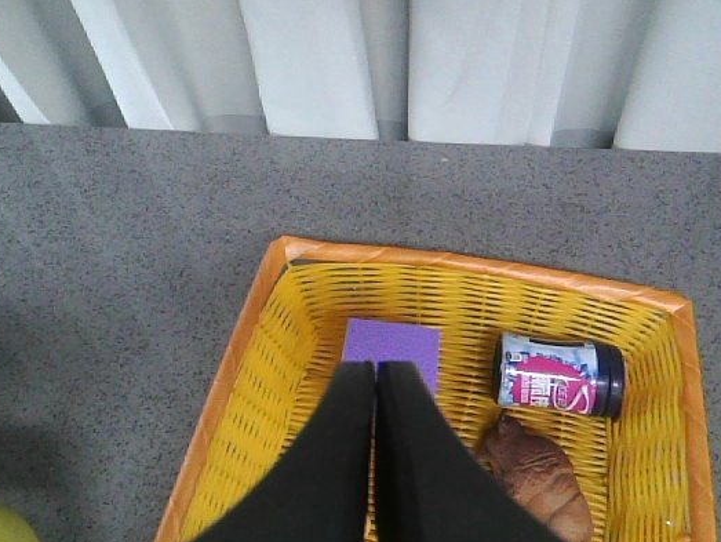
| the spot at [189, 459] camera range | 39.1 centimeters. |
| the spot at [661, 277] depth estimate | 51.9 centimeters. |
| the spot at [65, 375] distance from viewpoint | 50.6 centimeters. |
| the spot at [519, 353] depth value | 43.6 centimeters. |
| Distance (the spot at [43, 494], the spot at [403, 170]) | 36.2 centimeters. |
